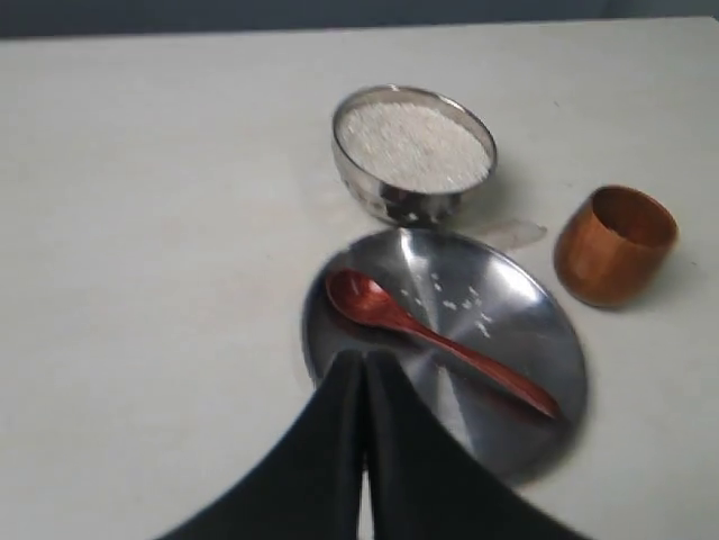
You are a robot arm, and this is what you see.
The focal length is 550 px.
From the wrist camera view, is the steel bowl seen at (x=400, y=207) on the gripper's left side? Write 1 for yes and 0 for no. 0
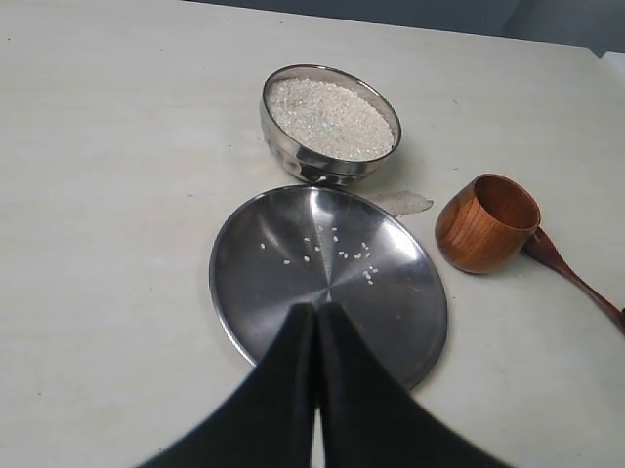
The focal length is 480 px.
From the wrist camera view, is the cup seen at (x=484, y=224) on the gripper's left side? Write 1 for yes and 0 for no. 0
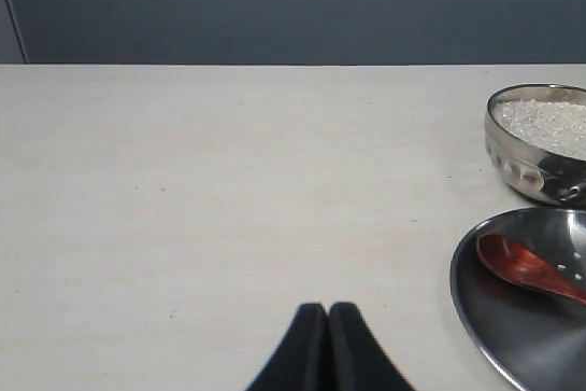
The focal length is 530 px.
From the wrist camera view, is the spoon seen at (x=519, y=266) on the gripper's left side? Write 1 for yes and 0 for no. 0
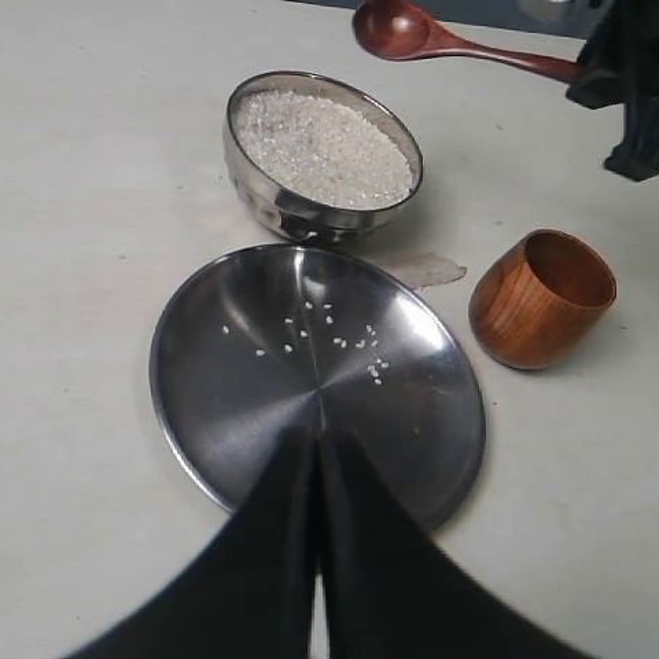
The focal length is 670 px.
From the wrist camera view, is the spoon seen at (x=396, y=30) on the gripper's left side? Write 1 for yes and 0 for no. 0
